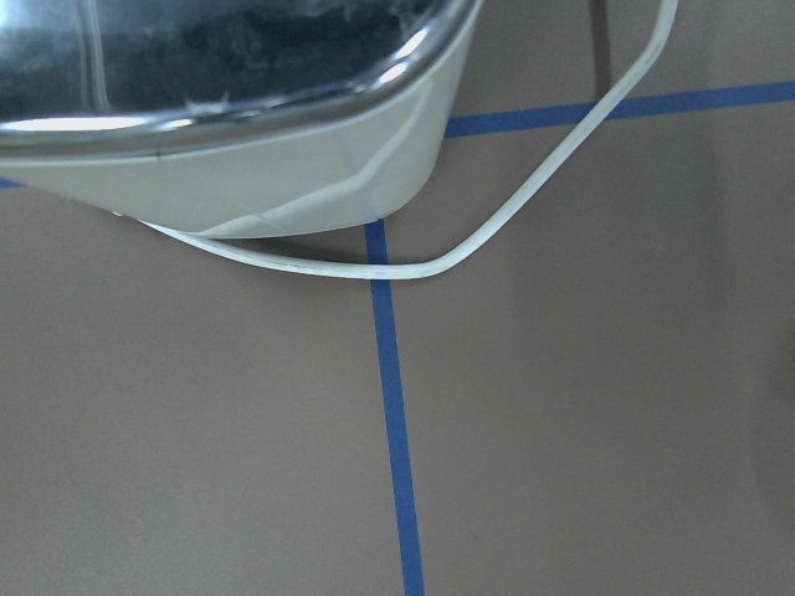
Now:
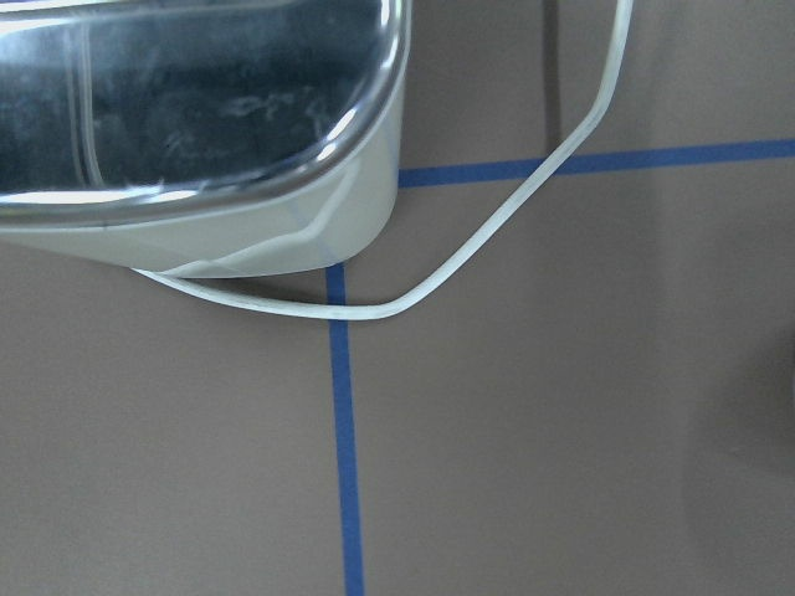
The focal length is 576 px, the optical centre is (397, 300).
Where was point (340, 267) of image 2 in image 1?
[381, 224]
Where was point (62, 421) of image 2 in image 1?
[97, 395]
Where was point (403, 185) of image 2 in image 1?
[446, 135]
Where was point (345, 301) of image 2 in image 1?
[388, 259]
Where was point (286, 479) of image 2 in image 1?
[332, 448]
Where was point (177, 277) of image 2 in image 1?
[211, 238]
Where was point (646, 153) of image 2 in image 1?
[703, 92]
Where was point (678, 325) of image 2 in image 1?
[740, 275]
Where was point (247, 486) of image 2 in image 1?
[293, 455]
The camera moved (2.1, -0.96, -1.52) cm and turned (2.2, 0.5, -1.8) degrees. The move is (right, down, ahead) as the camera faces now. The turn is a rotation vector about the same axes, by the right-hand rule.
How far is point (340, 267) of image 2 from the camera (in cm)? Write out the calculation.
Match in image 1: (381, 224)
Lens distortion: small
Corrected for the turn = (381, 224) rotated by (-2.2, -0.5, 1.8) degrees = (378, 246)
Parallax in x = 378 − 340 = 38 px
Pixels from centre = 378 − 397 = -19 px
Depth = (focal length × move right − pixels from centre × move ahead) / parallax = (576 × 2.1 − (-19) × (-1.52)) / 38 = (1209.6 − 28.88) / 38 = 1180.72 / 38 = 31.1 cm
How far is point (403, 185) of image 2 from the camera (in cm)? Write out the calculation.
Match in image 1: (446, 135)
Lens distortion: small
Corrected for the turn = (446, 135) rotated by (-2.2, -0.5, 1.8) degrees = (445, 160)
Parallax in x = 445 − 403 = 42 px
Pixels from centre = 445 − 397 = 48 px
Depth = (focal length × move right − pixels from centre × move ahead) / parallax = (576 × 2.1 − 48 × (-1.52)) / 42 = (1209.6 − (-72.96)) / 42 = 1282.56 / 42 = 30.5 cm
